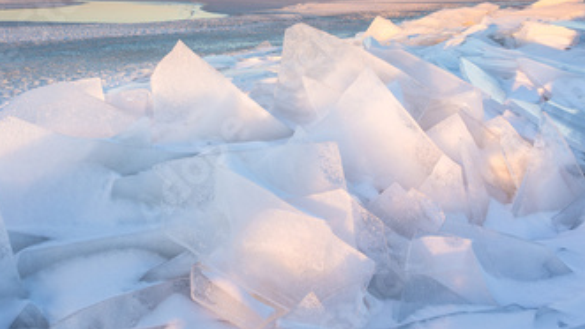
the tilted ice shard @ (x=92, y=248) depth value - 1409 millimetres
